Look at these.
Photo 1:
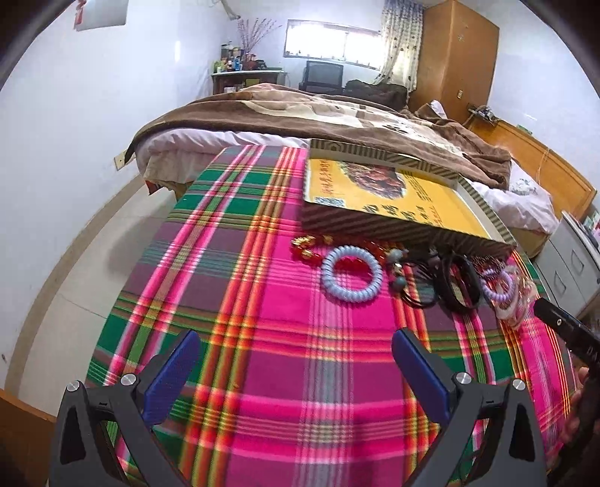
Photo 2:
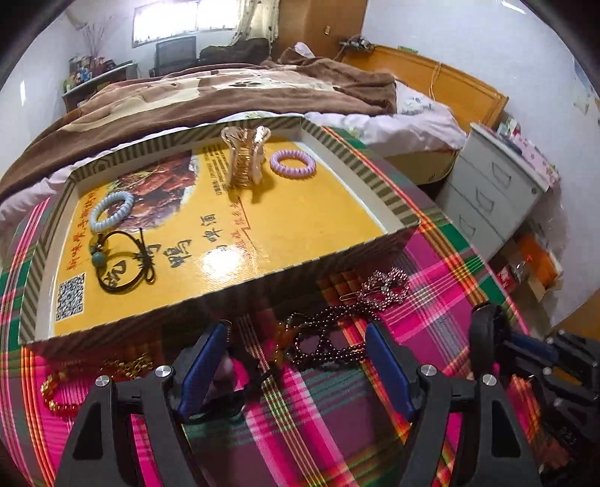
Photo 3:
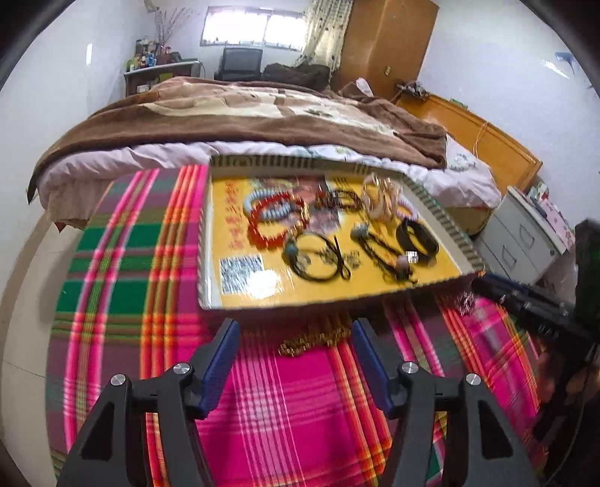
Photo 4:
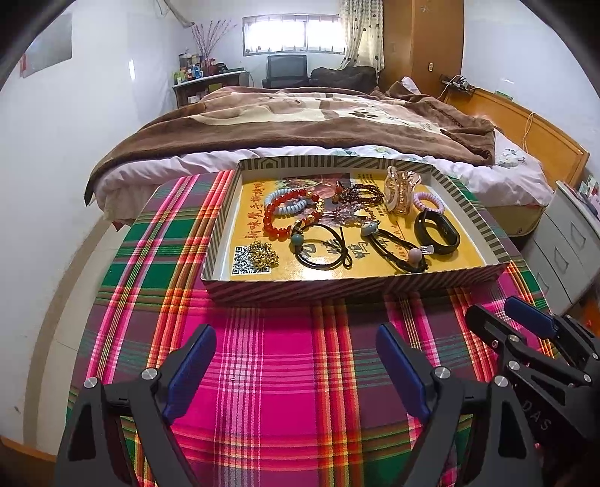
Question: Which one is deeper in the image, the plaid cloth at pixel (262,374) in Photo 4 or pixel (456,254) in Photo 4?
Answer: pixel (456,254) in Photo 4

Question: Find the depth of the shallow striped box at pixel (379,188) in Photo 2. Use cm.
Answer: 19.8 cm

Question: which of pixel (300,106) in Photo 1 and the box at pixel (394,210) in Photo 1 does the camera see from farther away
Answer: pixel (300,106) in Photo 1

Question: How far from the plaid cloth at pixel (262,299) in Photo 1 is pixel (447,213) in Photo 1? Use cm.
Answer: 31.3 cm

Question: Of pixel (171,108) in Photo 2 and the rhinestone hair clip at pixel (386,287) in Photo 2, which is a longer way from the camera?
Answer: pixel (171,108) in Photo 2

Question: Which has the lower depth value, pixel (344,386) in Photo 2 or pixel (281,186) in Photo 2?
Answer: pixel (344,386) in Photo 2

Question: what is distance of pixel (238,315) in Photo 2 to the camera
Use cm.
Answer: 14.0 cm

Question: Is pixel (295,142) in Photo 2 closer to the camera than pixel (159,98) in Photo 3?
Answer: yes

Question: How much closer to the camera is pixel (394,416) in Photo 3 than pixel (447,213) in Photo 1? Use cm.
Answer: 24.3 cm

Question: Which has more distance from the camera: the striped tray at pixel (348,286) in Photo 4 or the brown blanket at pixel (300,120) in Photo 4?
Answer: the brown blanket

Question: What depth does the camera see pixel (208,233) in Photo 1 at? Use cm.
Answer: 22.7 cm

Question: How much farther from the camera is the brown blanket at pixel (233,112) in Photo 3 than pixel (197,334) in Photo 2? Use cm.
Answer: 55.0 cm

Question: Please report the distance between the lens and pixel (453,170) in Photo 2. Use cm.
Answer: 76.3 cm

